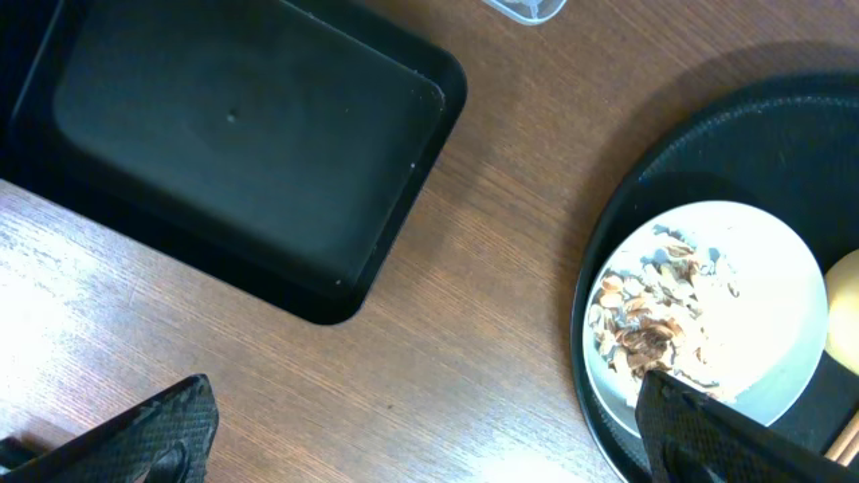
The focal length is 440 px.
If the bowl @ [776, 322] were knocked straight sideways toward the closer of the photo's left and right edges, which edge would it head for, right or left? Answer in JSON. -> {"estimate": "right"}
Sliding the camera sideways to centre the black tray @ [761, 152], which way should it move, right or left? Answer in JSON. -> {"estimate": "right"}
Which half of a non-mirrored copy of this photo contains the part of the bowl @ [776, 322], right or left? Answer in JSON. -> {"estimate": "right"}
